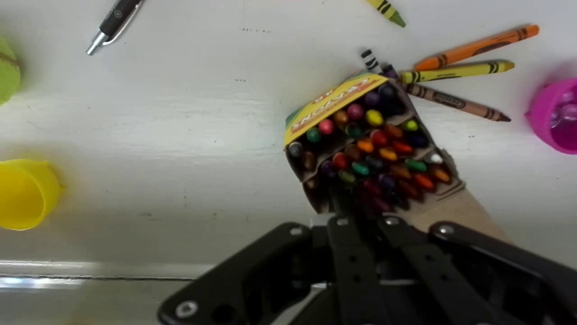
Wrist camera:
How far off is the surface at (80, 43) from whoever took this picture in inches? It's about 10.2 in away.
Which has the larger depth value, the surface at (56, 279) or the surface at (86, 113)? That's the surface at (56, 279).
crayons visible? yes
